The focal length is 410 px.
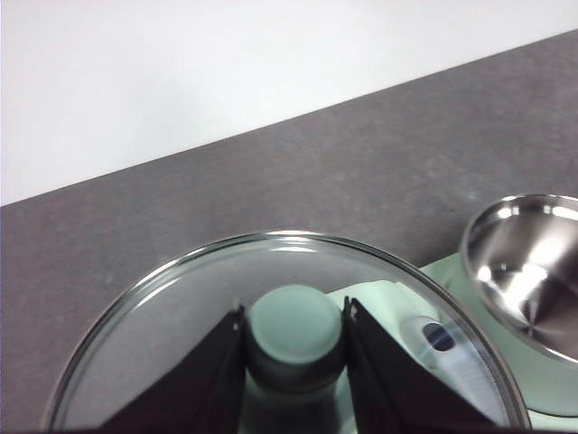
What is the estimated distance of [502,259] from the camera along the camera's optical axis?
14.86 inches

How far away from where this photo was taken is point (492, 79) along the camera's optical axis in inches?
29.21

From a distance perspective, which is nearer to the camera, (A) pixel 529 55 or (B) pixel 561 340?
(B) pixel 561 340

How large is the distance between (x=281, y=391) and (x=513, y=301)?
0.35 m

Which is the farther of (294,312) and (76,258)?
(76,258)

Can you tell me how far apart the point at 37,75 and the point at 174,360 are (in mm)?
483

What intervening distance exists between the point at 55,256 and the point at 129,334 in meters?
0.43

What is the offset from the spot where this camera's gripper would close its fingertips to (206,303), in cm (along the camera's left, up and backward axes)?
(3.8, -0.6, -4.7)

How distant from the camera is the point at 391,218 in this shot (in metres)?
0.54

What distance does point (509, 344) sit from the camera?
11.31 inches

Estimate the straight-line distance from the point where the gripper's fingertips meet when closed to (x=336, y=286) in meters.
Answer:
0.06

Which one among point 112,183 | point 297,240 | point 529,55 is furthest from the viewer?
point 529,55

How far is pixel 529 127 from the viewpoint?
646 mm

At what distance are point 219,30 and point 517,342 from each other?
19.72 inches

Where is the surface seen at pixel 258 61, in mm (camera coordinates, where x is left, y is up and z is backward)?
(54, 229, -606)

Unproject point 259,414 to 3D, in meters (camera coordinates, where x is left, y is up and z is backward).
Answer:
(0.010, -0.056, -0.117)

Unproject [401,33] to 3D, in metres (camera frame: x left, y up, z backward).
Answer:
(-0.175, 0.304, -0.684)

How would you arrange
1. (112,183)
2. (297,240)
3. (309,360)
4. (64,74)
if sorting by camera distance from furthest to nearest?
(112,183) > (64,74) > (297,240) > (309,360)

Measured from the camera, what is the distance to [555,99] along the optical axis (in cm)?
69.4

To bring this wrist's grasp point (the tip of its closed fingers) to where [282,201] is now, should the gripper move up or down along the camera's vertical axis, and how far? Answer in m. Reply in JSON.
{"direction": "up", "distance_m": 0.052}

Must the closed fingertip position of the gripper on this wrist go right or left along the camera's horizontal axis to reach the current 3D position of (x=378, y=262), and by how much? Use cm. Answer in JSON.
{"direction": "right", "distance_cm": 3.6}

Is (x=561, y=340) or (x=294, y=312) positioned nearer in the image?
(x=294, y=312)

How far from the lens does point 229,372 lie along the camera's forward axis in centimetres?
9.5

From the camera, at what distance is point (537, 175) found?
0.58 m

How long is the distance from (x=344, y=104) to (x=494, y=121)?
0.800 ft

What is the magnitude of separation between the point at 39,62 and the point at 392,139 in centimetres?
48.5

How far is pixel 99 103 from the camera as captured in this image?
549 mm
